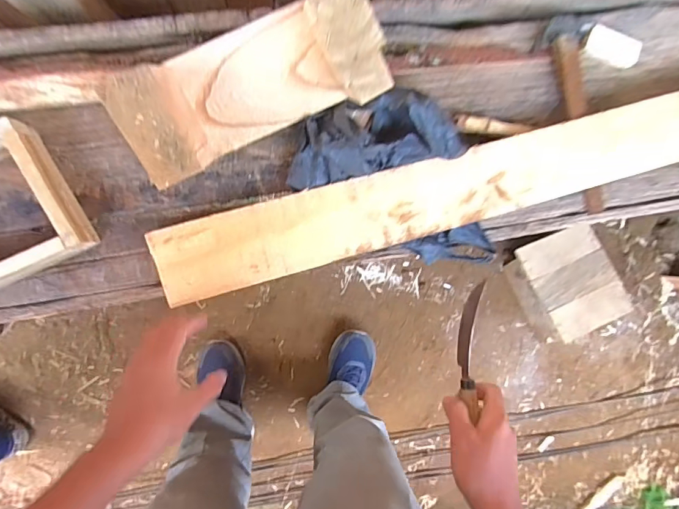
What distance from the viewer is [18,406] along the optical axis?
4.144 ft

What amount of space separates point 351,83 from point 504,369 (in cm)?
101.7

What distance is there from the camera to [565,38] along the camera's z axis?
63.7 cm

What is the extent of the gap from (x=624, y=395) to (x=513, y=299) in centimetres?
51.8

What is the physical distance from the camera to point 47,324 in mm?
1220

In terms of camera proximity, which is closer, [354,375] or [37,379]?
[354,375]

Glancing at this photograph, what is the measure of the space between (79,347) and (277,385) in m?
0.53

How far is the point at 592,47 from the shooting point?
0.67 m

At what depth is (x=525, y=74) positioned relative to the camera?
0.65 metres

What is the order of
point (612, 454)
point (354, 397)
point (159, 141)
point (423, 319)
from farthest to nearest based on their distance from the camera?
point (612, 454) → point (423, 319) → point (354, 397) → point (159, 141)

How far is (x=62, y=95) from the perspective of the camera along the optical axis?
0.57 meters

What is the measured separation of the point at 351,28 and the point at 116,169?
34.2cm

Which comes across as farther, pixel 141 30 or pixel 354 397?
pixel 354 397

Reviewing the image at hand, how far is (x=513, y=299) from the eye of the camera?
1.26 metres

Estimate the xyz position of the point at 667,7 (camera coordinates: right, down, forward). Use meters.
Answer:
(0.510, -0.383, 0.687)

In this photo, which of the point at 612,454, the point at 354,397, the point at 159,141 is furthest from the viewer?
the point at 612,454

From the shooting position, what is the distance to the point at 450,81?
2.112 ft

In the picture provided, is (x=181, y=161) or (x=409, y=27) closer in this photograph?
(x=181, y=161)

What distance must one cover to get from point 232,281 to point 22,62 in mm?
347

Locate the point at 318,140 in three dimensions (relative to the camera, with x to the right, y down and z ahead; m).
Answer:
(-0.024, -0.139, 0.572)

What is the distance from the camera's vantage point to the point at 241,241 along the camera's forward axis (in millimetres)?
595

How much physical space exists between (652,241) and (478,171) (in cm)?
108.8

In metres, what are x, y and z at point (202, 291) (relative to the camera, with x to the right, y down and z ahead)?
(-0.171, 0.049, 0.593)
